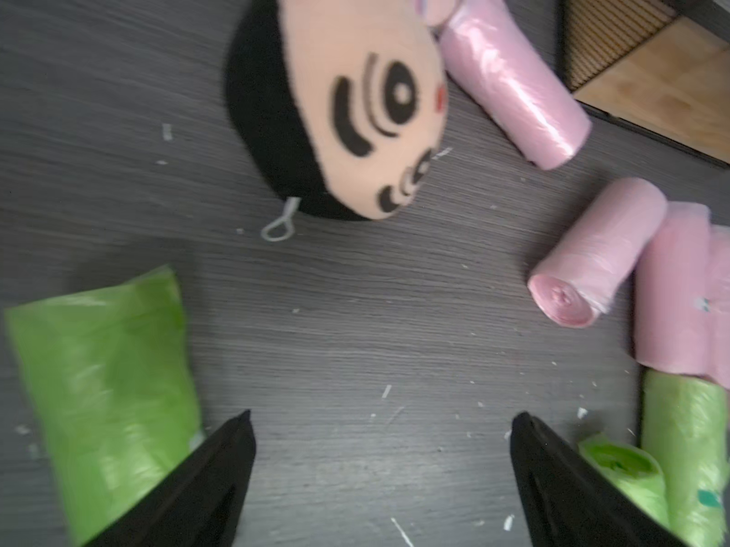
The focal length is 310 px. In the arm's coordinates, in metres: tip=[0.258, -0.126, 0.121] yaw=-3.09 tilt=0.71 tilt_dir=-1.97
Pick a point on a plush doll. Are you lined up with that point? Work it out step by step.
Plush doll: pixel (336, 88)
Where the gripper would land if lowered straight down: (318, 375)
Gap right in the picture ≈ -0.014 m (measured parallel to the ground, though from here the point appears right of the landing spot)
Gap up in the picture ≈ 0.110 m
Picture right, in the arm's axes = (cos(yaw), sin(yaw)) = (cos(-3.09), sin(-3.09)) = (-0.999, -0.052)
Picture up, in the arm's axes = (-sin(yaw), cos(yaw)) = (0.052, -0.999)
Move = gap right × picture right + gap up × picture up = -0.014 × (-0.999, -0.052) + 0.110 × (0.052, -0.999) = (0.020, -0.109) m
New position = tip + move = (0.258, -0.126) + (0.020, -0.109) = (0.278, -0.235) m
Length of the move = √(0.020² + (-0.109)²) = 0.111 m
Lined up (within 0.02 m)? 0.111 ≥ 0.02, so no
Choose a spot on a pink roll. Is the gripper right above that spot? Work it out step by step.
Pink roll: pixel (494, 63)
Where the gripper would land if lowered straight down: (318, 375)
Gap right in the picture ≈ 0.113 m
Gap up in the picture ≈ 0.202 m
Picture right, in the arm's axes = (cos(yaw), sin(yaw)) = (cos(-3.09), sin(-3.09)) = (-0.999, -0.052)
Picture up, in the arm's axes = (-sin(yaw), cos(yaw)) = (0.052, -0.999)
Move = gap right × picture right + gap up × picture up = 0.113 × (-0.999, -0.052) + 0.202 × (0.052, -0.999) = (-0.102, -0.208) m
New position = tip + move = (0.258, -0.126) + (-0.102, -0.208) = (0.156, -0.334) m
Length of the move = √((-0.102)² + (-0.208)²) = 0.232 m
Lined up (within 0.02 m)? 0.232 ≥ 0.02, so no
